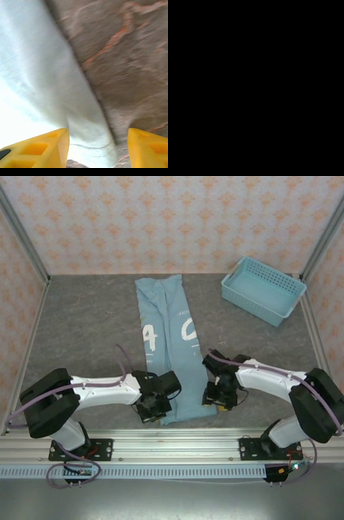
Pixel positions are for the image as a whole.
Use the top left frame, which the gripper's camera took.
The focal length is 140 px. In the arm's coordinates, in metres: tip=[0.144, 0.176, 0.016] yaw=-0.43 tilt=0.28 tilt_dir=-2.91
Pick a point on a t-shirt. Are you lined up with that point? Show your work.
T-shirt: pixel (26, 70)
Where the gripper would land: (99, 130)
Error right in the picture ≈ -0.043 m
Error up in the picture ≈ 0.043 m
Picture right, in the arm's axes = (cos(yaw), sin(yaw)) = (cos(-0.43), sin(-0.43)) = (0.909, -0.417)
Picture up, in the arm's axes = (-sin(yaw), cos(yaw)) = (0.417, 0.909)
Move = error right × picture right + error up × picture up = -0.043 × (0.909, -0.417) + 0.043 × (0.417, 0.909) = (-0.021, 0.057) m
Goal = tip + move = (0.144, 0.176) + (-0.021, 0.057) = (0.123, 0.233) m
Distance to move = √((-0.021)² + 0.057²) = 0.061 m
Lined up (within 0.02 m)? 0.061 ≥ 0.02, so no
